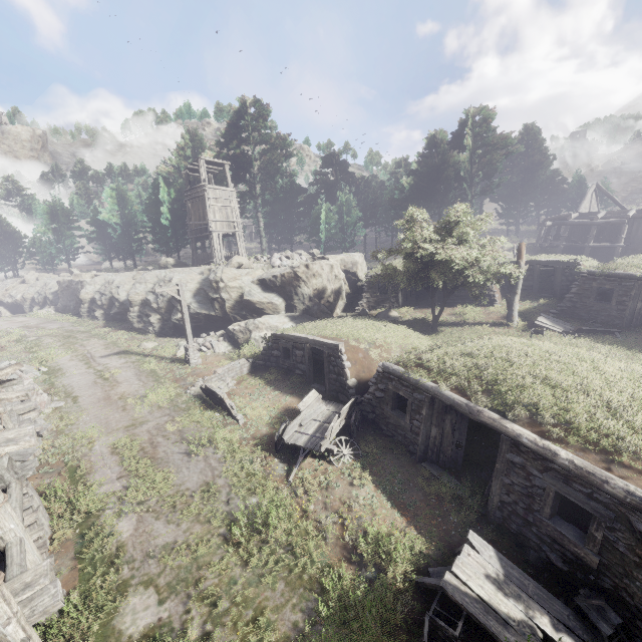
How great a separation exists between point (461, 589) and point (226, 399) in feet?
33.8

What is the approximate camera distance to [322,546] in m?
8.20

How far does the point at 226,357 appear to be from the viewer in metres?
20.1

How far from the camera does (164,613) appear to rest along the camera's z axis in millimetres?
6742

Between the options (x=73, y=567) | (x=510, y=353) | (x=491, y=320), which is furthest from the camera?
(x=491, y=320)

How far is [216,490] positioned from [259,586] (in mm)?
3261

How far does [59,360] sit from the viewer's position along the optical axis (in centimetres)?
1981

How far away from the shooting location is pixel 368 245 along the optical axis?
66875 mm

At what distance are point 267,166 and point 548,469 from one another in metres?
34.9

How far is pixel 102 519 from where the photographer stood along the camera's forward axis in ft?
29.3

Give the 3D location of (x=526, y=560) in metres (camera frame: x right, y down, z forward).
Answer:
(5.00, 5.83, 7.83)

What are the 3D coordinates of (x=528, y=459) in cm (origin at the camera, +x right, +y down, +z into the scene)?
(506, 339, 784)

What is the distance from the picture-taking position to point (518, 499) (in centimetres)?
814

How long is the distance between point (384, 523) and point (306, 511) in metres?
2.21

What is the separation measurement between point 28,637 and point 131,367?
15.2 meters

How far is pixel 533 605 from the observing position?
652 centimetres

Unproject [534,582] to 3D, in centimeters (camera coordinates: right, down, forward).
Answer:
(454, 556, 683)

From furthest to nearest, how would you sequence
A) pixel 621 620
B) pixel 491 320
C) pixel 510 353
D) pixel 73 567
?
pixel 491 320, pixel 510 353, pixel 73 567, pixel 621 620

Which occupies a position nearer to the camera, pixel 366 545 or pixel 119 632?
pixel 119 632

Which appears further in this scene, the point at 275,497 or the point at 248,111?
the point at 248,111

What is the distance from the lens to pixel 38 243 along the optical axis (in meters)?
67.2

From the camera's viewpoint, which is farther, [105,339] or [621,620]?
[105,339]

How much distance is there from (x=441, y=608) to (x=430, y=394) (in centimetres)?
520
